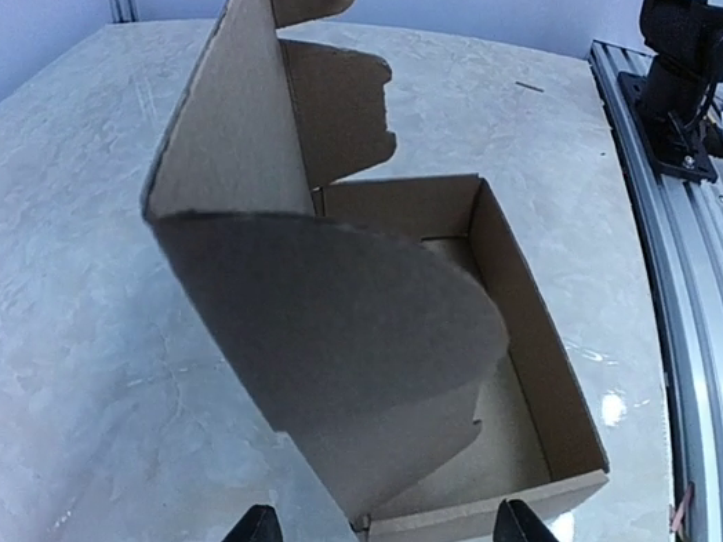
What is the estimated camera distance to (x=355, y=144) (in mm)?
228

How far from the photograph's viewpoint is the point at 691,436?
0.701 feet

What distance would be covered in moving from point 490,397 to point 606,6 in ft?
1.911

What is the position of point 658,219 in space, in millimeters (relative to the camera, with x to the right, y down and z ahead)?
(225, -40, 321)

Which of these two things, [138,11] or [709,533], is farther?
[138,11]

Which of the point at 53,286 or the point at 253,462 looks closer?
the point at 253,462

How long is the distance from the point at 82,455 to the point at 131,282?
11.4cm

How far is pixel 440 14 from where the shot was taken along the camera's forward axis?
58.9 cm

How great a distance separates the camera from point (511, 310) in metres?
0.242

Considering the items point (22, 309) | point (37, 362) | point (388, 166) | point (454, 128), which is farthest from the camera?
point (454, 128)

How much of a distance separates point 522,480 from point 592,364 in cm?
8.1

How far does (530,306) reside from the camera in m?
0.223

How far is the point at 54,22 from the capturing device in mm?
547

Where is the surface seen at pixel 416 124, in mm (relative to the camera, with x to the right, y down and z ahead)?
(45, -123, 398)

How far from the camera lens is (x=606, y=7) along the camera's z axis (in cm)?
53.4

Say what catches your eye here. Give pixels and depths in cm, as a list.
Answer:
- shallow rectangular tray (545, 367): 20.9 cm

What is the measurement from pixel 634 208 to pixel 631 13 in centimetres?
39.0

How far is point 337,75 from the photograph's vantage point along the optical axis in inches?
7.91
